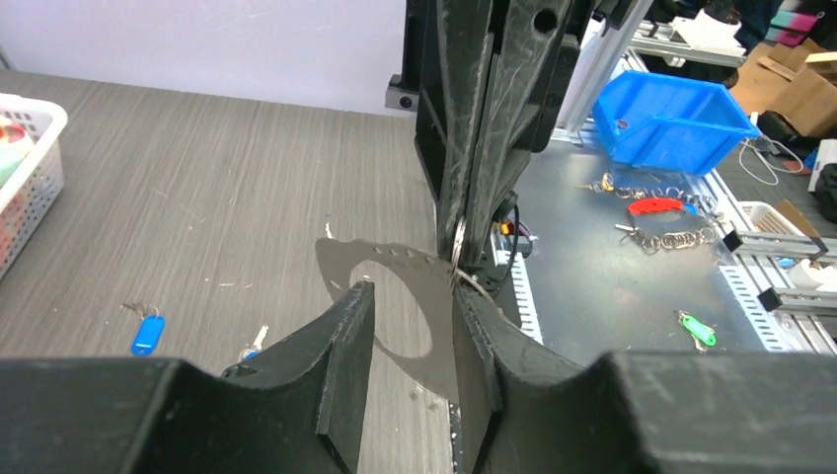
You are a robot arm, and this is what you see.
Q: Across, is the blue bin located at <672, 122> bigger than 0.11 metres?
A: Yep
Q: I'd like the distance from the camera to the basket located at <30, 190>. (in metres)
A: 0.478
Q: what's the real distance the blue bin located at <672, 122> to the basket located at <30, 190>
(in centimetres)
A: 92.0
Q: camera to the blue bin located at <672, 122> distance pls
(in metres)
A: 0.723
